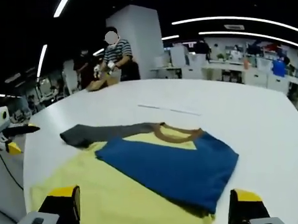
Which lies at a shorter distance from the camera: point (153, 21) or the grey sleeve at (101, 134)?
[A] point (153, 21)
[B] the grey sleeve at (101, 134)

B

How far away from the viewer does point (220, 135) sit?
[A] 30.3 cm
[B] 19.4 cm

A

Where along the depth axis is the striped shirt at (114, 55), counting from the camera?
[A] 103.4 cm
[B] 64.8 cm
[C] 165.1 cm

C

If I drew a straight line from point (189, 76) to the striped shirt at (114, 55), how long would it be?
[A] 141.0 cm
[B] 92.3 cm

A

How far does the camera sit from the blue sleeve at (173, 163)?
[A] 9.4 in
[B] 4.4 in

A

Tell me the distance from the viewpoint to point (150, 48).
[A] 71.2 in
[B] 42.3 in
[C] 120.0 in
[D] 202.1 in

C

